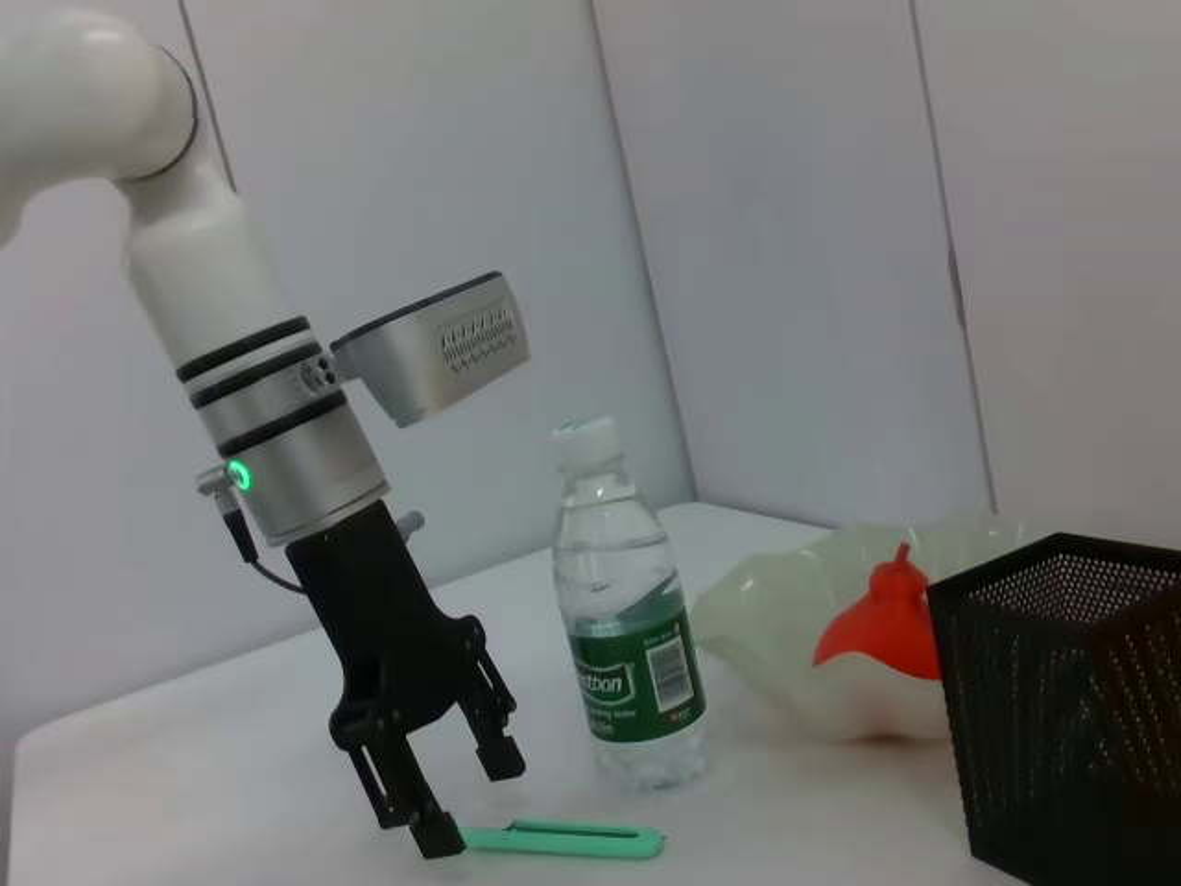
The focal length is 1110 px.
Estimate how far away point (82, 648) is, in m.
0.863
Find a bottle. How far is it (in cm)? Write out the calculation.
Location: (628, 630)
Opposite edges: (579, 424), (666, 786)
Apparent size = sqrt((666 - 579)^2 + (786 - 424)^2) = 372 px
True size: about 17.7 cm
Depth = focal length * true size / apparent size = 1110 * 17.7 / 372 = 52.8 cm
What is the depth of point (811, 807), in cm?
49.2
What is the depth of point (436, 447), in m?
0.981
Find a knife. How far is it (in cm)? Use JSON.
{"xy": [563, 840], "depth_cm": 49.8}
